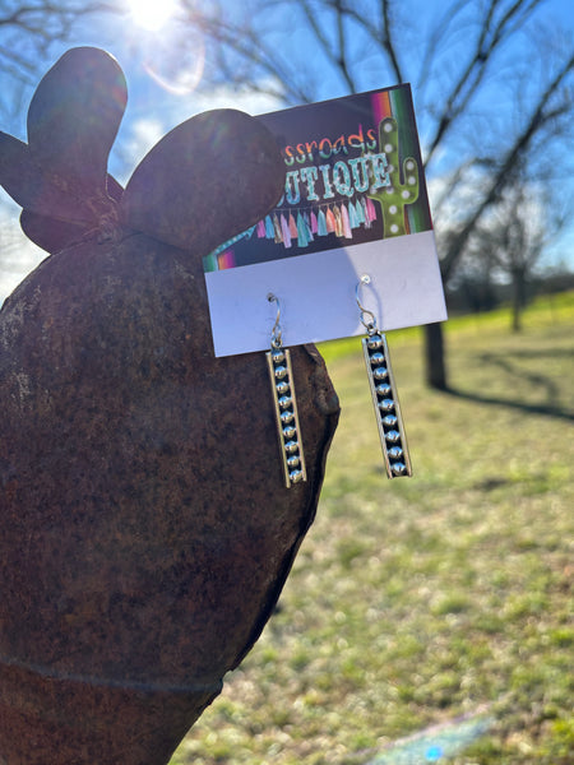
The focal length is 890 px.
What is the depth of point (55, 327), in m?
0.303
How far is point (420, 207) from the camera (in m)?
0.286
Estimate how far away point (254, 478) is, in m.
0.296
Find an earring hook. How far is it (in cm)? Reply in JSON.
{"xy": [361, 306], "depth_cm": 28.6}
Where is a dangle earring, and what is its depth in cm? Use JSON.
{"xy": [383, 394], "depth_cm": 28.6}
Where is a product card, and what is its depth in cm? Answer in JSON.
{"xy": [334, 231], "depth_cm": 28.9}
